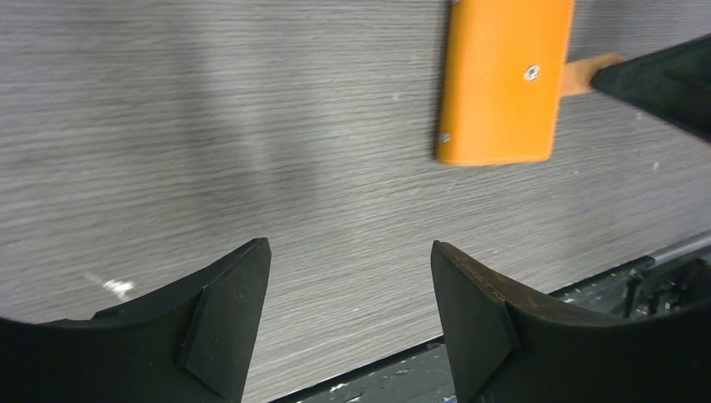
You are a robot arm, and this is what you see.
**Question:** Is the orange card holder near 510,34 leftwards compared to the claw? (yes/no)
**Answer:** no

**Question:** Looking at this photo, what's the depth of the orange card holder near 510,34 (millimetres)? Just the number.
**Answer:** 195

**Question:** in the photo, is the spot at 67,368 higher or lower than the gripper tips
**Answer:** lower

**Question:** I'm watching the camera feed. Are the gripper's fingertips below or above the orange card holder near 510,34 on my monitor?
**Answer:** below

